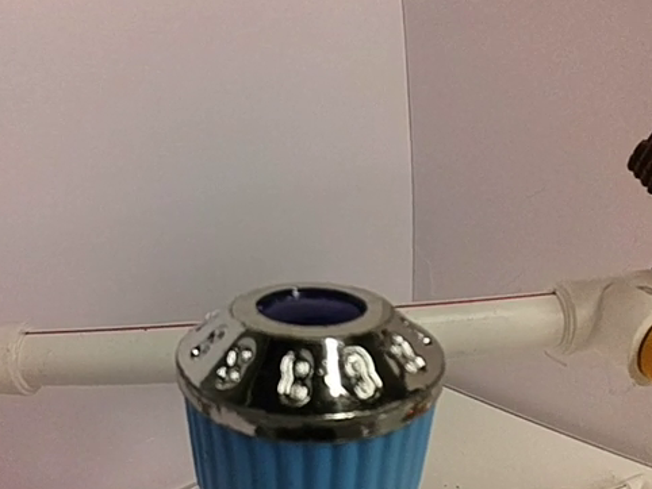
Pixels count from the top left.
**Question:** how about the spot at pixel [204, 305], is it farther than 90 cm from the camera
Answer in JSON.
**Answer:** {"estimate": false}

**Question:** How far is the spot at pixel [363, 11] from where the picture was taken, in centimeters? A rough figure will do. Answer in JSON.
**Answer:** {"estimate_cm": 71}

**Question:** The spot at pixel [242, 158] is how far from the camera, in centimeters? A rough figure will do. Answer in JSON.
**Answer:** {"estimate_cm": 60}

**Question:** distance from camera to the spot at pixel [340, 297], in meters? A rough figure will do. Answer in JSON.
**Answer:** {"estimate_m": 0.07}

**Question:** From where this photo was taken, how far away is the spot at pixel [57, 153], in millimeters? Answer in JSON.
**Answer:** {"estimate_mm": 447}

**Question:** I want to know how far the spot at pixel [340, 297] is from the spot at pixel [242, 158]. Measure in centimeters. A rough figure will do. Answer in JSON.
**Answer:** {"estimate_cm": 56}

